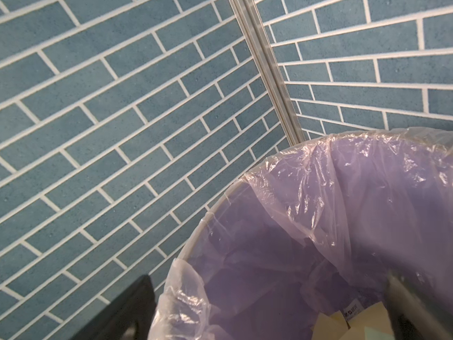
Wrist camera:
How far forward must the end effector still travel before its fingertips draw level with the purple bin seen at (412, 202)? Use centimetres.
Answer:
Approx. 11.7 centimetres.
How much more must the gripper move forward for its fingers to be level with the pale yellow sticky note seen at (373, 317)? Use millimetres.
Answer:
Approx. 113 millimetres.
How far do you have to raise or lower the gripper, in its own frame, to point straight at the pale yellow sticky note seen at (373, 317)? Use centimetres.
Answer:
Down by 22.7 centimetres.
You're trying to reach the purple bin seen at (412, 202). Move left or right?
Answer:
Right.
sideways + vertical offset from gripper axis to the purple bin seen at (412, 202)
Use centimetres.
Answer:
Right by 14.5 centimetres, down by 5.8 centimetres.
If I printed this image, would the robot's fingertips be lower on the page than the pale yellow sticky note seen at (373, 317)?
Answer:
No.
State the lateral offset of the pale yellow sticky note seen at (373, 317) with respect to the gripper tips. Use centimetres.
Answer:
Right by 14.3 centimetres.
